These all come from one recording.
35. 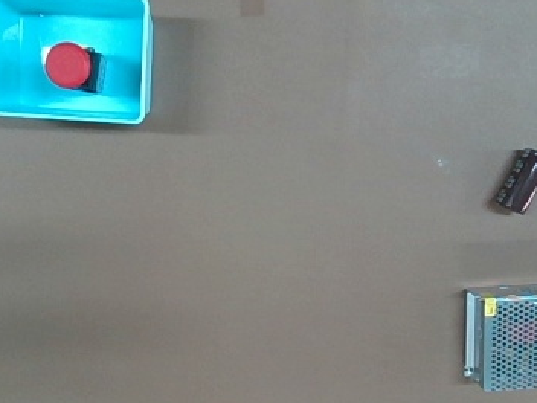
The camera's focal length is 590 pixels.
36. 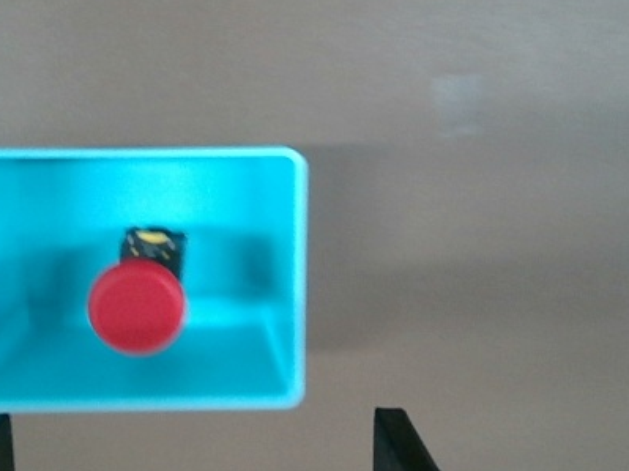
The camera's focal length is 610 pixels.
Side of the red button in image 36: left.
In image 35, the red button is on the left.
